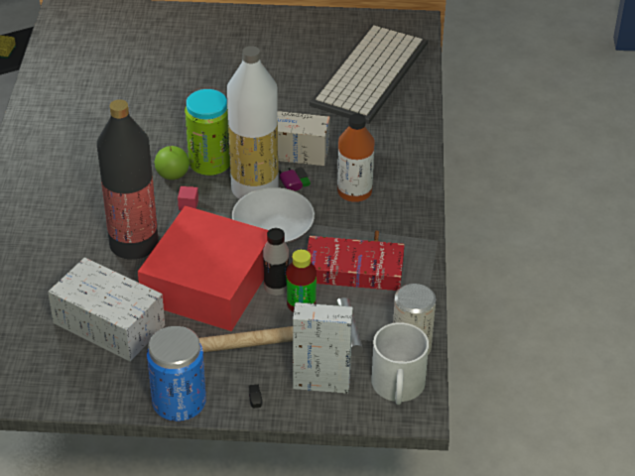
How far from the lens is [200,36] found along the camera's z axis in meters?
3.015

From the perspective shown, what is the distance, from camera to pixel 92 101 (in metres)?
2.849

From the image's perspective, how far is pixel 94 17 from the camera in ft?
10.046

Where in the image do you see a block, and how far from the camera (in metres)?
(188, 197), 2.593 metres

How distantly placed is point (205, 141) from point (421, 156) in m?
0.420

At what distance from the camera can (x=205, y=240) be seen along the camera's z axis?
2.446 metres

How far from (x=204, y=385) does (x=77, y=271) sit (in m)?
0.316

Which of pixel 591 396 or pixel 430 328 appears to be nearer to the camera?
pixel 430 328

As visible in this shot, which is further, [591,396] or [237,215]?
[591,396]

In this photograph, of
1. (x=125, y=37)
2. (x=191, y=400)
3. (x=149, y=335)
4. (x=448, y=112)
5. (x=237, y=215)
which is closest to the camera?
(x=191, y=400)

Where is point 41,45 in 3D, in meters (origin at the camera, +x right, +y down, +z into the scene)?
(-0.579, -0.405, 2.987)

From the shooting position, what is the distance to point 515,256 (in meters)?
3.507

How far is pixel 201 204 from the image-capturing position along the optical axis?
262.8 centimetres

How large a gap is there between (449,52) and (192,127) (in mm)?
1665

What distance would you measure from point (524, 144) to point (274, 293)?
1543mm

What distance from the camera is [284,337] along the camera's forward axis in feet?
7.750

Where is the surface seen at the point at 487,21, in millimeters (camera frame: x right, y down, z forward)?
(506, -645, 4237)

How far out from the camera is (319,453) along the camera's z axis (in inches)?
120.40
